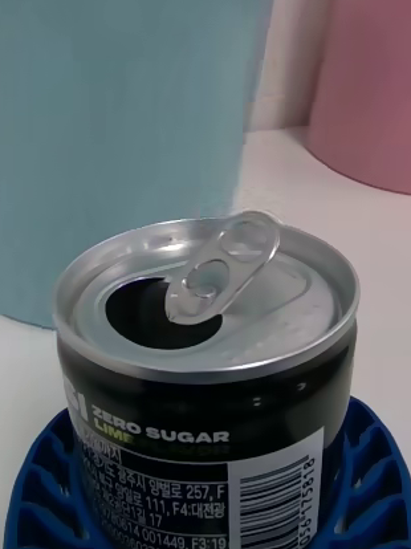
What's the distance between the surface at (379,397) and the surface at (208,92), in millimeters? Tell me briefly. About 152 mm.
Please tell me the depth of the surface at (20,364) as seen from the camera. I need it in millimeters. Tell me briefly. Roughly 232 mm from the viewpoint.
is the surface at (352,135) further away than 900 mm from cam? No
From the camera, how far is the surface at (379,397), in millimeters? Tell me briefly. Around 236 mm.
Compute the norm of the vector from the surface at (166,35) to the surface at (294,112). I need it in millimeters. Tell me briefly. It comes to 329 mm.
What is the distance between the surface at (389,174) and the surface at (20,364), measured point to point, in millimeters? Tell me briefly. Straight line: 303 mm.
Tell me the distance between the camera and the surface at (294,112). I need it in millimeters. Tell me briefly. Roughly 480 mm from the viewpoint.
